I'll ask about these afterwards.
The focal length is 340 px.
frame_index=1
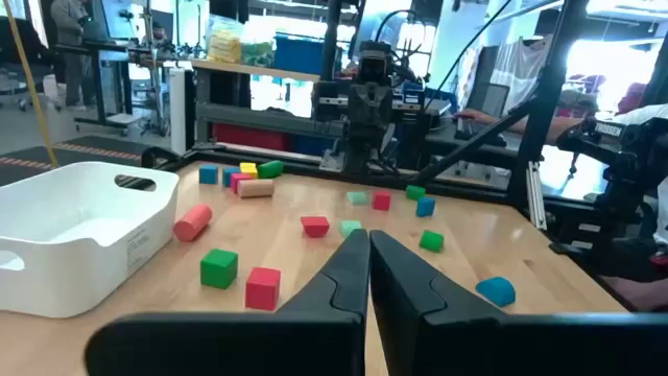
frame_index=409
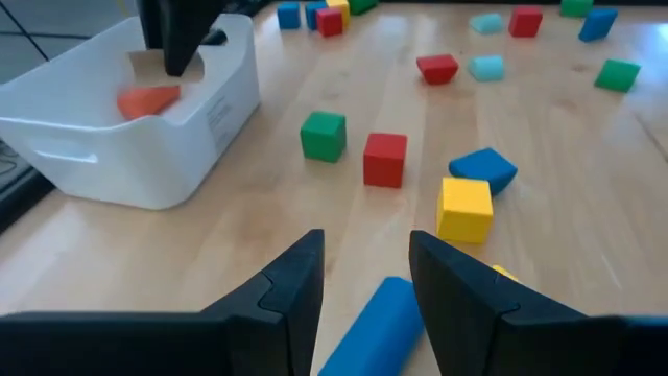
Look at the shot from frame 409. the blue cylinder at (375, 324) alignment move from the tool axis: 0.009 m to the right; 0.058 m down
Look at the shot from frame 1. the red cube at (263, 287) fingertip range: 0.254 m
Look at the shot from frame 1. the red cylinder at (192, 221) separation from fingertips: 0.385 m
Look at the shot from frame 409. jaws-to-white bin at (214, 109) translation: 0.111 m to the left; 0.024 m up; 0.186 m forward
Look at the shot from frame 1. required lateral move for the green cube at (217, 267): Left
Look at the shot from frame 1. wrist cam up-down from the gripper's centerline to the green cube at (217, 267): 0.144 m down
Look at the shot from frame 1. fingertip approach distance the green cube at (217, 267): 0.213 m
